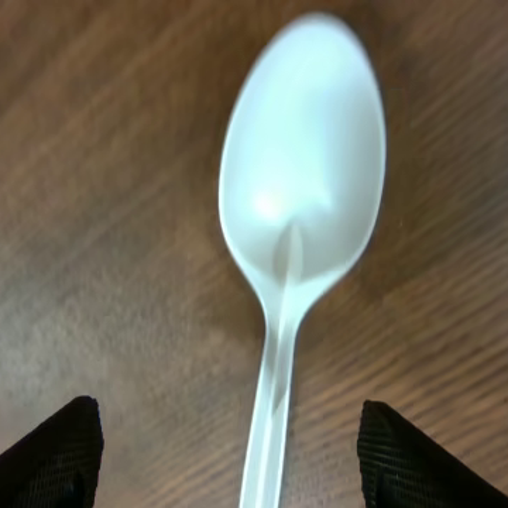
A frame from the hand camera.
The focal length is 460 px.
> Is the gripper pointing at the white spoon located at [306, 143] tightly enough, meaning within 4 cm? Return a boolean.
False
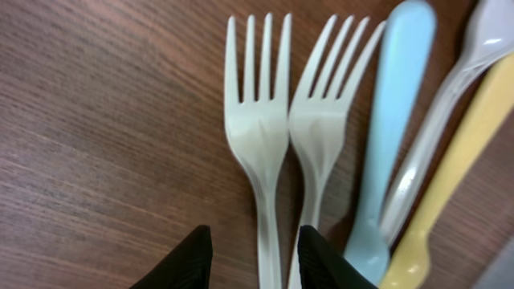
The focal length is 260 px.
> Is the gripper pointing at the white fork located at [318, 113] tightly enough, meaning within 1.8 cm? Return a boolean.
False
